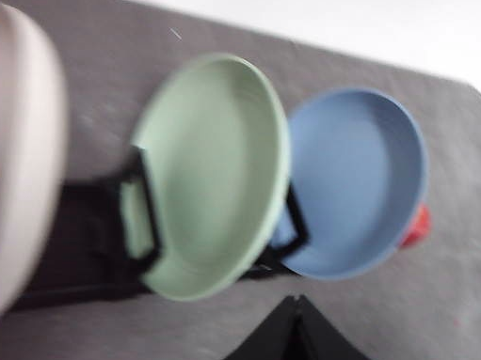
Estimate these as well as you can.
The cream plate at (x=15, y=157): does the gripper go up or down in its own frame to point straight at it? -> Up
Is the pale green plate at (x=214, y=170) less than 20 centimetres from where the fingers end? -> No
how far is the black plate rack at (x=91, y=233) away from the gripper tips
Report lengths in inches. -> Around 12.5 inches
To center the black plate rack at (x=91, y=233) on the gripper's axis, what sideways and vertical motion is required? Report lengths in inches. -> Left 7.2 inches, down 2.8 inches
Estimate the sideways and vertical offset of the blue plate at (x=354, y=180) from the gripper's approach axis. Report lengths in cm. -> Right 6.1 centimetres, down 4.5 centimetres
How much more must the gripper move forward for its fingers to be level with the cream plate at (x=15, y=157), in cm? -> Around 8.7 centimetres
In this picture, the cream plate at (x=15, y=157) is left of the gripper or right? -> Left
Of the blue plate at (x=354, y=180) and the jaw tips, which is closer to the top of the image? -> The blue plate at (x=354, y=180)
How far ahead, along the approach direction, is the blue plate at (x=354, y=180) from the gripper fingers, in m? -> Around 0.333 metres
